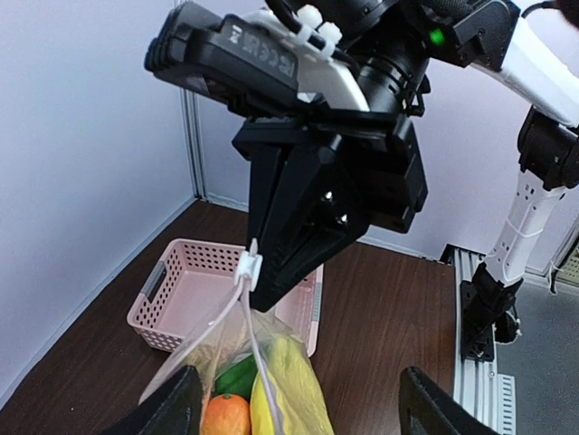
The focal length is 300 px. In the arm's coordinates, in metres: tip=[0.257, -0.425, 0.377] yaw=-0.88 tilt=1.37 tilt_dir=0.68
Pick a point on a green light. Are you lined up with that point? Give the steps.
Green light: at (437, 38)
Where the gripper would land if lowered straight down: below the image
Gap right in the image ≈ 0.085 m
Gap up in the image ≈ 0.154 m
Image right, in the arm's axes = (cos(yaw), sin(yaw)) = (cos(-0.88), sin(-0.88)) = (0.637, -0.771)
Image up, in the arm's axes = (-sin(yaw), cos(yaw)) = (0.771, 0.637)
Move = gap right · image right + gap up · image up = 0.085 · (0.637, -0.771) + 0.154 · (0.771, 0.637) = (0.173, 0.033) m
Goal = tip + move = (0.257, -0.425) + (0.173, 0.033) = (0.430, -0.392) m
Length of the move = √(0.173² + 0.033²) = 0.176 m
Lined up (within 0.02 m)? 0.176 ≥ 0.02, so no
